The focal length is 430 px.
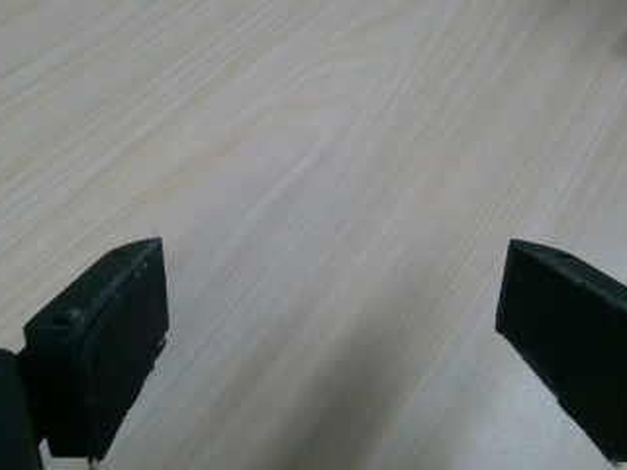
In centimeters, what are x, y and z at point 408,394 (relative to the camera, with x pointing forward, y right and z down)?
(13.4, 3.0, 5.0)

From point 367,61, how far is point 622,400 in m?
0.171

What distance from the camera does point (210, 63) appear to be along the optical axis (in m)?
0.198

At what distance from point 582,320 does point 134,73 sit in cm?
19.8

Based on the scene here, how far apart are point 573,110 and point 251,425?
184 millimetres

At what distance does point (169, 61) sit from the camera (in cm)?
19.8

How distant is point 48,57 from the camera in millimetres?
198

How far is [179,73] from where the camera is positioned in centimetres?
19.5

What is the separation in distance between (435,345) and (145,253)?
0.325ft

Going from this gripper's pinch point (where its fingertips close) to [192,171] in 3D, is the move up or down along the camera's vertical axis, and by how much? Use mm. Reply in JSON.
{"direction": "up", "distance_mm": 33}

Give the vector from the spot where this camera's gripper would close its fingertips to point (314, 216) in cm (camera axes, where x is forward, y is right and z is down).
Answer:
(4.8, -0.5, -1.5)

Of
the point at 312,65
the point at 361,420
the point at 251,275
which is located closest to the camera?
the point at 361,420

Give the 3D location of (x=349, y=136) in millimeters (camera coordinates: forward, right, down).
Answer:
(180, 15, -42)

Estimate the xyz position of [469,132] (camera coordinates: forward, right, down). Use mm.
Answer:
(182, 66, -44)

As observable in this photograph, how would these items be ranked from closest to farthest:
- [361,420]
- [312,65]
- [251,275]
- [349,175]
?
[361,420]
[251,275]
[349,175]
[312,65]

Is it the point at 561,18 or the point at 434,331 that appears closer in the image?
the point at 434,331

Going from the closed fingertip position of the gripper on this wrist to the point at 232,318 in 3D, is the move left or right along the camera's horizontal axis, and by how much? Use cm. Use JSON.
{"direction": "left", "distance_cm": 3.3}

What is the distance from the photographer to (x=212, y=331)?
0.141 m

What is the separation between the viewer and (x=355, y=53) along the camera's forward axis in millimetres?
202

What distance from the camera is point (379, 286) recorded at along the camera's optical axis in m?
0.150

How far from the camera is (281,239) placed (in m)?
0.157

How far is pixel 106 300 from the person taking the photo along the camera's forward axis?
2.74 inches

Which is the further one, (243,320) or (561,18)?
(561,18)

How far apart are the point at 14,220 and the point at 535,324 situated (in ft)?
0.578

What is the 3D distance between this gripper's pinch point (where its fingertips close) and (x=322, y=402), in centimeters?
4.8

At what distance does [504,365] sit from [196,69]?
0.576 feet

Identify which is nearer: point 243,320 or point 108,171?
point 243,320
